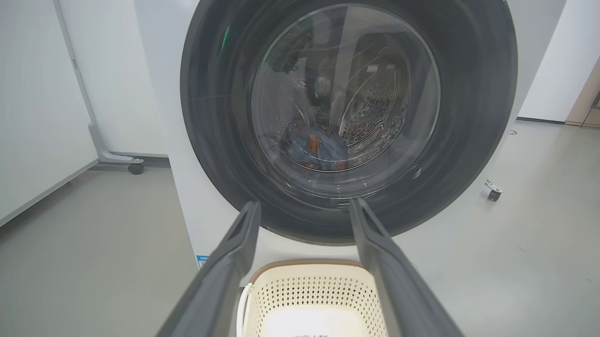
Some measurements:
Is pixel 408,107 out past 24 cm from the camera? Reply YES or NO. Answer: YES
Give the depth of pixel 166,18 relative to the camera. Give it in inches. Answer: Close to 11.0 in.
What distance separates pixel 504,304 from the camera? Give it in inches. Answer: I'd say 26.7 in.
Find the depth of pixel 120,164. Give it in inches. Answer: 38.6 in, roughly.
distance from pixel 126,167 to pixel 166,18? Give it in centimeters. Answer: About 92.0 cm.
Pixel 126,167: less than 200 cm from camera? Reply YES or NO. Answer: YES
